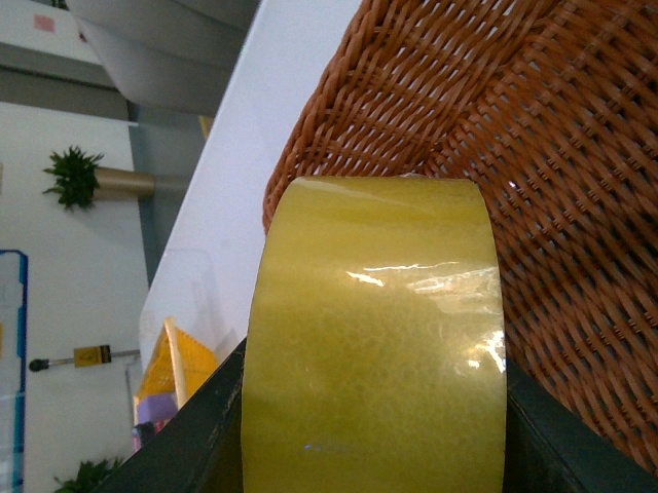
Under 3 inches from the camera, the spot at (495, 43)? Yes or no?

no

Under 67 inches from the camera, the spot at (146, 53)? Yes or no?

yes

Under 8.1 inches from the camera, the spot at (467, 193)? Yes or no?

yes

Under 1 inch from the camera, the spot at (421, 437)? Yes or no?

no

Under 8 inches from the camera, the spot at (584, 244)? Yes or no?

yes

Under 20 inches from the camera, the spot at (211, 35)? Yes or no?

no

